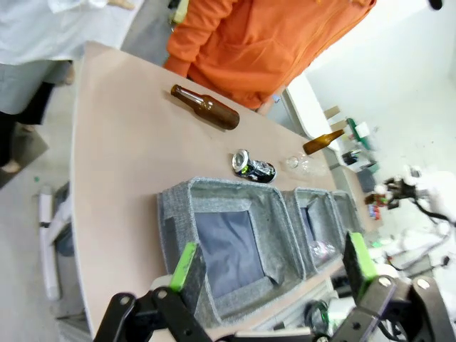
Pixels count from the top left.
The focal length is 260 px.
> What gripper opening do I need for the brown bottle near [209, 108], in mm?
53 mm
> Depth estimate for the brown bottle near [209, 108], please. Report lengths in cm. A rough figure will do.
58 cm
